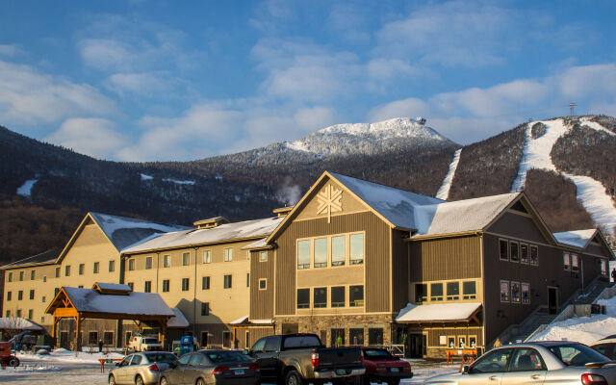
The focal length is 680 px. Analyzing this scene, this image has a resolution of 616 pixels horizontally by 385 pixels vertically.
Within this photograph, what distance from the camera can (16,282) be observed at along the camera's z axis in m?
77.8

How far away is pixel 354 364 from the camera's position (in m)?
20.7

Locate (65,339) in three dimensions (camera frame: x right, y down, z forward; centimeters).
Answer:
(-2383, 1445, 6675)

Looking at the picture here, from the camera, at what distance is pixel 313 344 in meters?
23.9

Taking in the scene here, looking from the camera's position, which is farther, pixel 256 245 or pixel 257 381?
pixel 256 245

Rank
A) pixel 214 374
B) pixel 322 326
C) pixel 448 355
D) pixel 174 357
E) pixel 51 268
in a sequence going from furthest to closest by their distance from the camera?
pixel 51 268
pixel 322 326
pixel 448 355
pixel 174 357
pixel 214 374

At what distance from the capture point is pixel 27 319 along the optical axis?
7519 centimetres

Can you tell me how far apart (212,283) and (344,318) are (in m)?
17.4

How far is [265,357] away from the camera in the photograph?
75.0 feet

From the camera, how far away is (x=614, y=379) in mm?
12195

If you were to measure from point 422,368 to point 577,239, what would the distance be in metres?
24.4

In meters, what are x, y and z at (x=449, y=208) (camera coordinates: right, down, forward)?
(9.62, 1.08, 45.94)

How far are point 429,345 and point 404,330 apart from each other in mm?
2041

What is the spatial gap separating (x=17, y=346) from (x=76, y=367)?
61.7 ft

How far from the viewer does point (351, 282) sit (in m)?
45.0

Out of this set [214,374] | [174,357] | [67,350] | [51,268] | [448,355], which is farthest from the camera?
[51,268]

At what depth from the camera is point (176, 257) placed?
62219 mm

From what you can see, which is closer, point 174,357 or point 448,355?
point 174,357

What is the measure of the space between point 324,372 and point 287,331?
2875 cm

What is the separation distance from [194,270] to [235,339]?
865cm

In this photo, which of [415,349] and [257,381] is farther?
[415,349]

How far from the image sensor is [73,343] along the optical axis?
61.9m

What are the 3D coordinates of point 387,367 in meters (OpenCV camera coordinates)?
(2.82, 6.19, 24.05)
